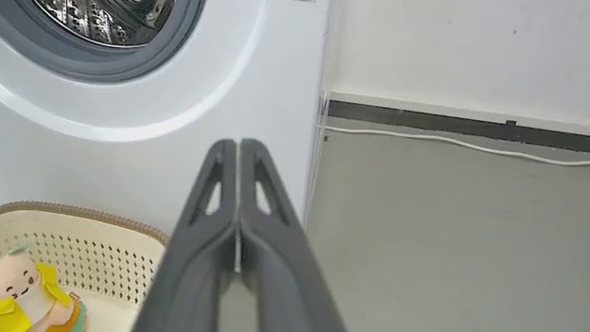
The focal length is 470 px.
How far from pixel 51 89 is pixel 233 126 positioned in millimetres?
264

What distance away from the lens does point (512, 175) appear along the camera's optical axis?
1024 millimetres

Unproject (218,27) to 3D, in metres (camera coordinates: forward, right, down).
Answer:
(0.496, -0.084, -0.153)

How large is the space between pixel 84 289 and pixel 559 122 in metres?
0.997

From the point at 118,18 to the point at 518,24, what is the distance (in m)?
0.784

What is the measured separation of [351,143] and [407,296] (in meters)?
0.407

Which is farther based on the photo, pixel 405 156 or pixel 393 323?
pixel 405 156

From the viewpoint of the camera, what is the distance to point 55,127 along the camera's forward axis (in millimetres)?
600

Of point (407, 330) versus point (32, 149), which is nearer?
point (32, 149)

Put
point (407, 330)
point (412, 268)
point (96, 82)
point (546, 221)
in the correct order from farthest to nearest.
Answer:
point (546, 221) → point (412, 268) → point (407, 330) → point (96, 82)

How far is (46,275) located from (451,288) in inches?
23.33

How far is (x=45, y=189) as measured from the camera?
2.211ft

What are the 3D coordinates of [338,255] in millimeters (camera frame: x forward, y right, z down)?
(802, 68, 147)

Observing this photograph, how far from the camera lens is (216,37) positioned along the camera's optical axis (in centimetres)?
50.3

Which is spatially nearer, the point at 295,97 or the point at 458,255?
the point at 295,97

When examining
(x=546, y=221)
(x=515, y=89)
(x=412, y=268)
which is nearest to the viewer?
(x=412, y=268)

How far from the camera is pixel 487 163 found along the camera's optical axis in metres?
1.050

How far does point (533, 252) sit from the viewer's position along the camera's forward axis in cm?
85.2

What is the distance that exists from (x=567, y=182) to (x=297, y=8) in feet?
2.637

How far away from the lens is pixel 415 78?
1.053 metres

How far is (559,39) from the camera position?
96.2 centimetres

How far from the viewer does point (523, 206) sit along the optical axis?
3.090 feet

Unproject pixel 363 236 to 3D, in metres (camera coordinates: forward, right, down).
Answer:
(0.845, 0.115, 0.121)
